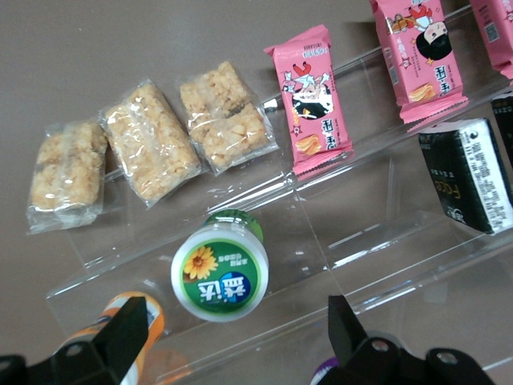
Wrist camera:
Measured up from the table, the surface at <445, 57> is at 6.5cm.
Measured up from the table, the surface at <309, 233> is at 0.0cm.
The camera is 33.6cm above the table.
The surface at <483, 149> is 14.2cm above the table.
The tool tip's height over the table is 18.7cm.
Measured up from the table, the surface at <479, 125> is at 14.2cm.
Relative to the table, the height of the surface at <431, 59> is 6.5cm.
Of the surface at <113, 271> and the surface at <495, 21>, the surface at <113, 271> is lower.
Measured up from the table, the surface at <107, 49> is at 0.0cm.
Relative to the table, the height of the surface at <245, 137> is 5.5cm.
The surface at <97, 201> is 4.2cm above the table.
